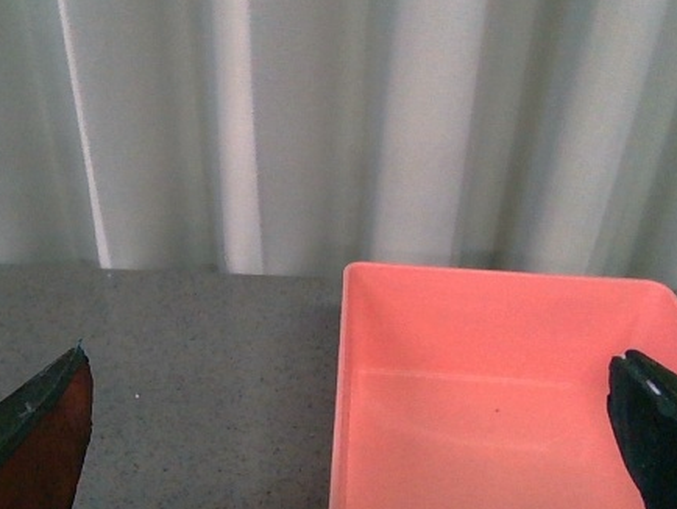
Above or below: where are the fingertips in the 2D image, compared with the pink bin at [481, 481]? above
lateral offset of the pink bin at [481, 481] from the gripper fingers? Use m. right 0.13 m
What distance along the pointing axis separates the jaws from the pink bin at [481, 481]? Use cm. 21 cm
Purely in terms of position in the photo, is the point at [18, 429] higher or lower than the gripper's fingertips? lower
